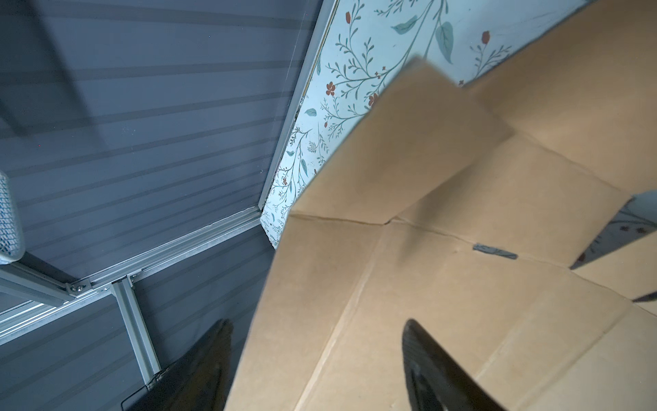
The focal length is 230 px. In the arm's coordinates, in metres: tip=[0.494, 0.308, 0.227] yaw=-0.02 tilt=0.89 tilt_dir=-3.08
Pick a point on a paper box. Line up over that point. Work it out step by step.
Paper box: pixel (444, 284)
Going straight down, the gripper lands at: (500, 184)
Offset right in the image ≈ 0.016 m (measured parallel to the ground, though from here the point appears left of the landing spot)
Offset up in the image ≈ -0.017 m
Image right, in the arm's axes = (cos(yaw), sin(yaw)) = (cos(-0.02), sin(-0.02)) = (1.000, -0.020)
Image up, in the arm's axes = (-sin(yaw), cos(yaw)) = (0.020, 1.000)
Move = offset right × image right + offset up × image up = 0.016 × (1.000, -0.020) + (-0.017) × (0.020, 1.000) = (0.016, -0.017) m
Target = tip + move = (0.494, 0.308) + (0.016, -0.017) = (0.510, 0.291) m
Length of the move = √(0.016² + (-0.017)²) = 0.023 m
Lined up before the move (within 0.02 m)? 0.023 ≥ 0.02, so no
